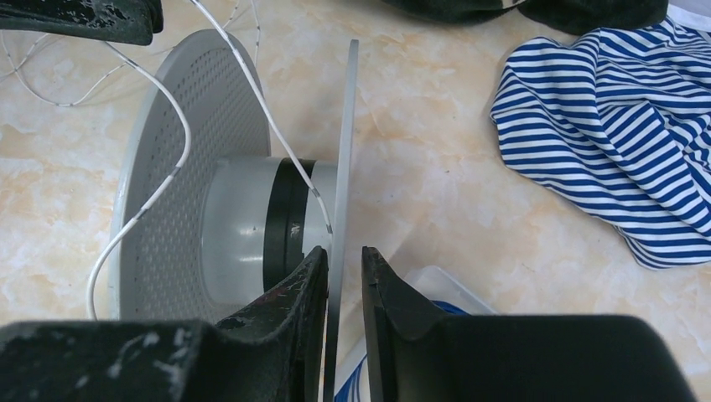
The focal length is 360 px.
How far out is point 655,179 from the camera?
272 mm

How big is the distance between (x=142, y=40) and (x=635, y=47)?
0.398 meters

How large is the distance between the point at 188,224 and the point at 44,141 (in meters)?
0.258

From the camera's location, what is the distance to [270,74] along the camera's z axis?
333mm

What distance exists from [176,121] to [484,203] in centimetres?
25.2

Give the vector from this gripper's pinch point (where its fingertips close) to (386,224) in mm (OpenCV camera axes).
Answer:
(30, -3, 157)

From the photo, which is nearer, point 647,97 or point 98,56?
point 647,97

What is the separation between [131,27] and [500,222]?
288 mm

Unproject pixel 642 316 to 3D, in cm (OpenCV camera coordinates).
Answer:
(23.8, 9.3, 29.6)

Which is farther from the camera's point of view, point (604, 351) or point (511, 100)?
point (511, 100)

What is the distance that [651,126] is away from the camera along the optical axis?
279 mm

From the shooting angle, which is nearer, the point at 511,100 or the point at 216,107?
the point at 216,107

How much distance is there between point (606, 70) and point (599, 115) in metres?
0.044

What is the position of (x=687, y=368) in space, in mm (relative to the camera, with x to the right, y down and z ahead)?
(267, 132, 288)

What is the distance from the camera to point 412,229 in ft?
1.002

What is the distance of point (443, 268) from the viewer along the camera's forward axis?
0.982 ft

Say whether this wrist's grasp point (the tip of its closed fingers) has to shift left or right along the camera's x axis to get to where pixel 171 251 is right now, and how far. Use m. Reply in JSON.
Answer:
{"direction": "left", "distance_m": 0.071}

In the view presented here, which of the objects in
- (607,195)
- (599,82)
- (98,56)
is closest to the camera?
(607,195)

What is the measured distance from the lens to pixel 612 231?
312 mm

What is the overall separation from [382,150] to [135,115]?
222 mm

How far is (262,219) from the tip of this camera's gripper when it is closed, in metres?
0.042

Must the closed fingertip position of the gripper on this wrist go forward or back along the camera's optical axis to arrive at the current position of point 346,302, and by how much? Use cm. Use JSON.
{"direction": "forward", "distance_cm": 14.1}

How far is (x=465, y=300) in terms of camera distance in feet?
0.963

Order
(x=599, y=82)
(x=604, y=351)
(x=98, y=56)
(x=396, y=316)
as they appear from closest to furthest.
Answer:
1. (x=604, y=351)
2. (x=396, y=316)
3. (x=599, y=82)
4. (x=98, y=56)

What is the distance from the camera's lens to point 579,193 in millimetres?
286

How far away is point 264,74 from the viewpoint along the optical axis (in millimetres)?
333

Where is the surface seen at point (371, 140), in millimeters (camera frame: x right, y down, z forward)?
(14, -56, 322)
